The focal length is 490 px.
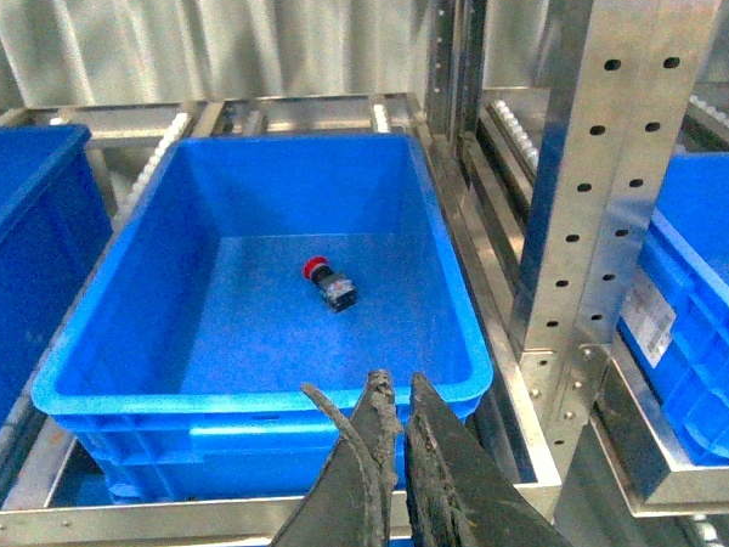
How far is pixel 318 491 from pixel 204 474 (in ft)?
1.20

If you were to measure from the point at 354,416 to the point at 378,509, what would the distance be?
20 millimetres

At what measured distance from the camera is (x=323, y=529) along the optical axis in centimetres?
6.0

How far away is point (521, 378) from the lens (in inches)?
19.47

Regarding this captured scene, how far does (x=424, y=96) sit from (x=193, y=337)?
2.680 ft

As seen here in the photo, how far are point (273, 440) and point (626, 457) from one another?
0.37m

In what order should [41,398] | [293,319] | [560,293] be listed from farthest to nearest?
[293,319]
[560,293]
[41,398]

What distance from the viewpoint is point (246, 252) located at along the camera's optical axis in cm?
75.1

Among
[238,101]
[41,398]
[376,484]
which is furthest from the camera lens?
[238,101]

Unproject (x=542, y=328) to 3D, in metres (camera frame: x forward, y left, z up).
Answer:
(0.475, -0.174, -0.054)

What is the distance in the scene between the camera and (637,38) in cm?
31.3

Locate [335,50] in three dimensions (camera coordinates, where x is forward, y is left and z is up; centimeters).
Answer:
(110.2, 6.5, 50.8)

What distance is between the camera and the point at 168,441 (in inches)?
13.97

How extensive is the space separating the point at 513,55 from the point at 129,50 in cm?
89.1

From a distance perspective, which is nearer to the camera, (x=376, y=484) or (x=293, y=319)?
(x=376, y=484)

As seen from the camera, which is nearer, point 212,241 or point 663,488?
point 663,488

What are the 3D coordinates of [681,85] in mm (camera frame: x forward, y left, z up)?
(333, -217, 129)

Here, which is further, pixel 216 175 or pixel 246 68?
pixel 246 68

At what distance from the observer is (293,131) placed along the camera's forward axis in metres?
1.13

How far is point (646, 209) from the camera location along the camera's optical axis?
0.40 meters

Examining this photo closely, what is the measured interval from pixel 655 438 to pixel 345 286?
0.38 meters

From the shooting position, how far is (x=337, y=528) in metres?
0.06

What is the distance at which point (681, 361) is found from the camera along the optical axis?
1.458ft
